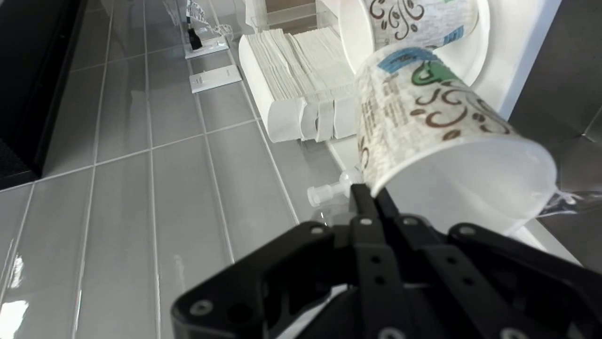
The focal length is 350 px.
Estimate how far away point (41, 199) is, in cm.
56.3
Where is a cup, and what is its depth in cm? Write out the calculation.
Location: (463, 172)
Edges: (355, 84), (522, 226)
Size in the image = √((522 − 355)² + (226 − 84)²) = 219 px
True size ≈ 12.3 cm
Depth = focal length × true size / size in the image = 350 × 12.3 / 219 = 19.7 cm
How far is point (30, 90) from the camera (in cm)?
69.1
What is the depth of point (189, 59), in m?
0.833
